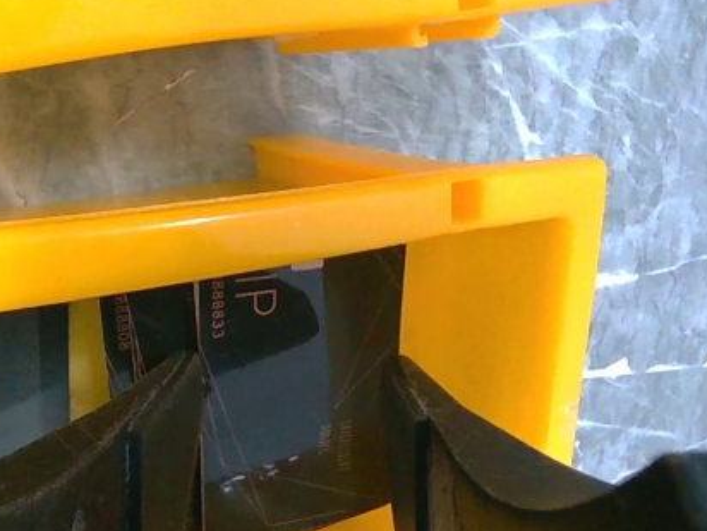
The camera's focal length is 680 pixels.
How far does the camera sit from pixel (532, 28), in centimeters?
21.5cm.
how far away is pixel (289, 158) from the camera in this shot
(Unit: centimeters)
15.7cm.
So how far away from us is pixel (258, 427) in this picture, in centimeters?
15.1cm.
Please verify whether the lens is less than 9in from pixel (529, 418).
Yes.
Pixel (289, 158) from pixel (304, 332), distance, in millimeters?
41mm.
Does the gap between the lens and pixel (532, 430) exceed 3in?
Yes.
